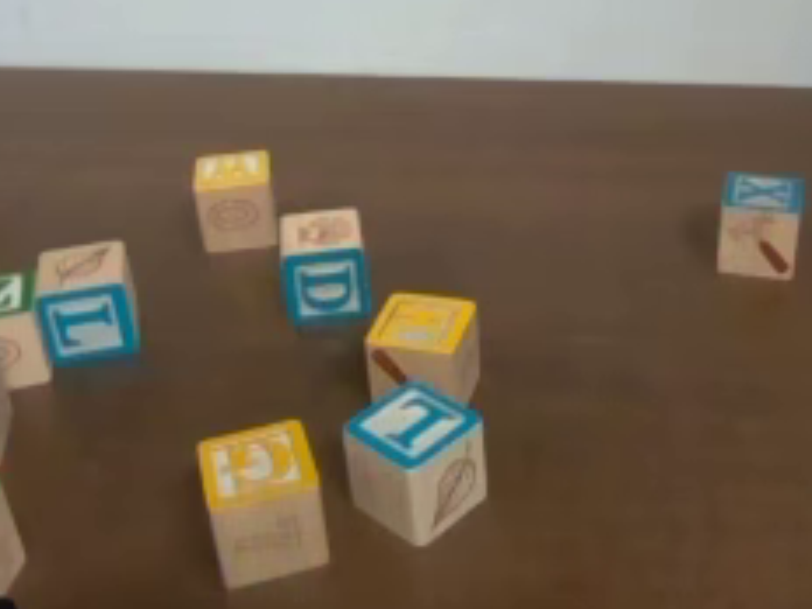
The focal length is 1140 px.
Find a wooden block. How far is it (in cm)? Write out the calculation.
Location: (253, 463)
Opposite edges: (249, 433), (281, 576)
Size in pixels = √((281 - 249)² + (576 - 433)²) = 147 px
Actual size ≈ 4.2 cm
Distance = focal length × actual size / size in pixels = 1140 × 4.2 / 147 = 32.6 cm
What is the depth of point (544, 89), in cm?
62.9
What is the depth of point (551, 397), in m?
0.40
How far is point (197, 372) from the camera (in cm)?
41.0
